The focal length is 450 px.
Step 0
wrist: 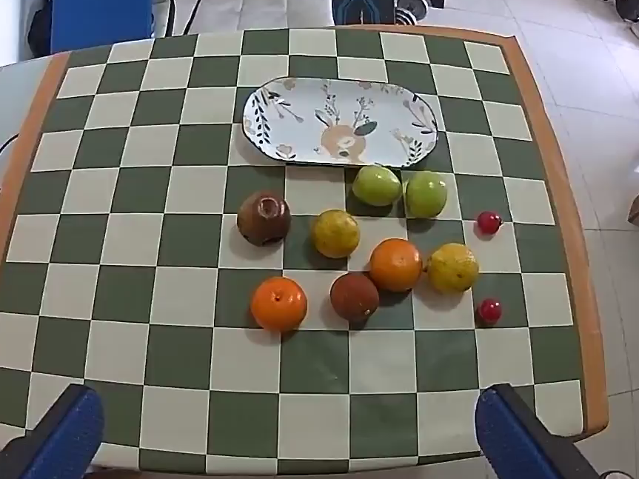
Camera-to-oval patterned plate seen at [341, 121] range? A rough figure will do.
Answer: about 63 centimetres
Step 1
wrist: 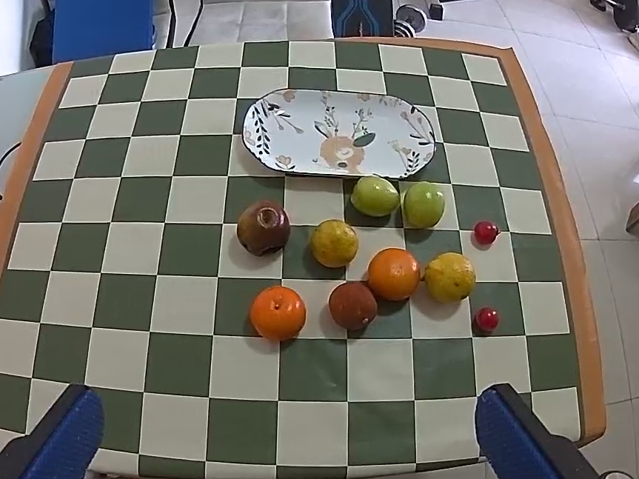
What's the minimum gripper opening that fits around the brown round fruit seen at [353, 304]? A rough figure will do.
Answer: about 5 centimetres
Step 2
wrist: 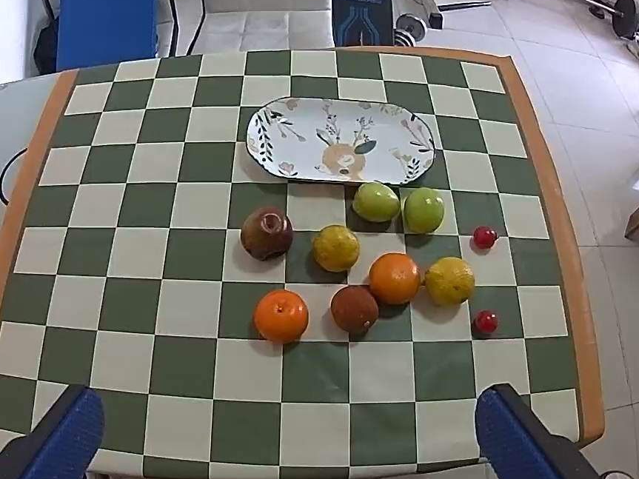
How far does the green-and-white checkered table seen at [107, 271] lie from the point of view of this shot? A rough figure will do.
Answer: about 58 centimetres
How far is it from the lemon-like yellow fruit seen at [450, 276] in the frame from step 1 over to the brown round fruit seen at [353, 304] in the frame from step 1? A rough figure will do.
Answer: about 12 centimetres
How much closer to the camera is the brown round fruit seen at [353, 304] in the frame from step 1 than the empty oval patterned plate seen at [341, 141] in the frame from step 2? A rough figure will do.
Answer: 16 centimetres
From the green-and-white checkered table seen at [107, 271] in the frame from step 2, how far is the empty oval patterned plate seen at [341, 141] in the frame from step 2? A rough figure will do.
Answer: about 38 centimetres
